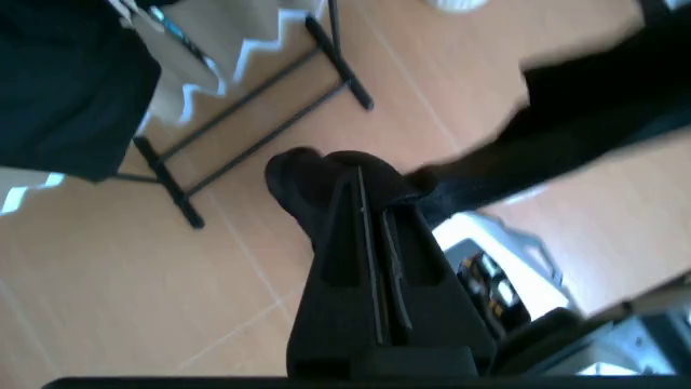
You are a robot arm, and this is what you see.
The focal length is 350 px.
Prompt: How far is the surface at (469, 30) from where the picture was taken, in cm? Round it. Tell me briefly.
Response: The surface at (469, 30) is at a depth of 129 cm.

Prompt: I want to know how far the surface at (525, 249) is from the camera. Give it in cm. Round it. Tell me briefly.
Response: From the viewpoint of this photo, the surface at (525, 249) is 103 cm away.

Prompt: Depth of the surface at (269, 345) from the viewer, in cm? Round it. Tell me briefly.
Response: In camera coordinates, the surface at (269, 345) has a depth of 128 cm.

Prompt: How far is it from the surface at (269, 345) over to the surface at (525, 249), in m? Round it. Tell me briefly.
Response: Between the surface at (269, 345) and the surface at (525, 249), the distance is 0.92 m.

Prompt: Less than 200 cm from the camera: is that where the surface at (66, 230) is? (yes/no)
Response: yes

